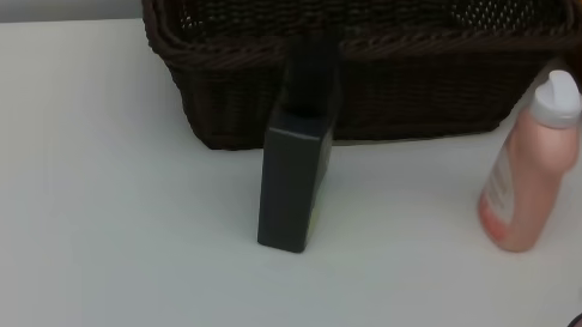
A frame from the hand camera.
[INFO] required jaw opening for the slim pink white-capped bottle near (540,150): 0.042 metres
